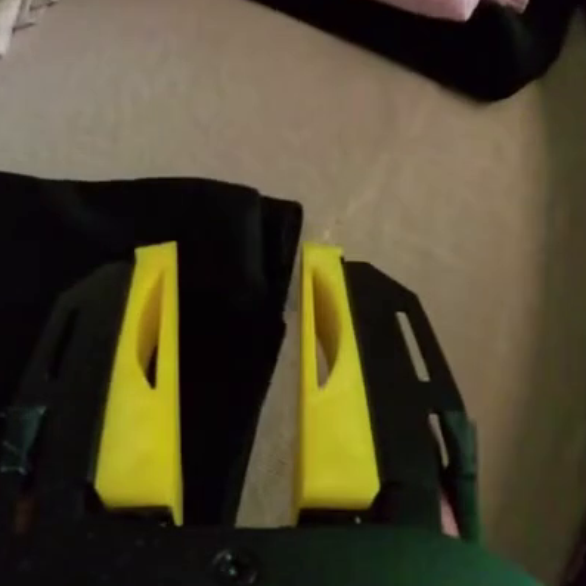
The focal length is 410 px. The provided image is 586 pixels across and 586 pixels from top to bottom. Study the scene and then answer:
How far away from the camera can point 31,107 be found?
0.273 m

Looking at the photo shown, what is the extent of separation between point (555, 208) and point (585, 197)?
2.2cm

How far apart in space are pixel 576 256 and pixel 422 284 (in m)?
0.088

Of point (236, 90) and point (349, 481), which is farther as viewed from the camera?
point (236, 90)

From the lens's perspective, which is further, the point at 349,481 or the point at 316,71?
the point at 316,71

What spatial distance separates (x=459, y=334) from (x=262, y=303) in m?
0.100

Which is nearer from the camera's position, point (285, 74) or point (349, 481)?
point (349, 481)

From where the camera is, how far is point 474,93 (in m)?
0.217

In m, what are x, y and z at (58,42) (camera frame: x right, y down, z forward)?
(-0.203, -0.221, 0.286)

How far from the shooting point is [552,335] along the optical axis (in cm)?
19.1

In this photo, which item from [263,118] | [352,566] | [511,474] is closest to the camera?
[352,566]

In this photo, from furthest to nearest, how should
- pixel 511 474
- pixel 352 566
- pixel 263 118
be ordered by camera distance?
pixel 263 118 > pixel 511 474 > pixel 352 566

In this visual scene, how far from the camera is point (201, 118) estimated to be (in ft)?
0.799

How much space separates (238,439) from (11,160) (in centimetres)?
26.8

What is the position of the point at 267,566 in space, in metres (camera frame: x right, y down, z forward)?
(-0.002, 0.036, 0.049)

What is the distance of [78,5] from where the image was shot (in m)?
0.293

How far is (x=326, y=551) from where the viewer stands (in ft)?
0.169

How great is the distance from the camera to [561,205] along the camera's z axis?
202 mm

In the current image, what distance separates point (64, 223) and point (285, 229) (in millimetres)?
144

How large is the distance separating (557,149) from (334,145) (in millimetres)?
132

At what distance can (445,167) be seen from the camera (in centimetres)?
21.5

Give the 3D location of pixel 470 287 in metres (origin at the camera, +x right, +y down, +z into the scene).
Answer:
(0.090, -0.002, 0.202)

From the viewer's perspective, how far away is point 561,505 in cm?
17.4
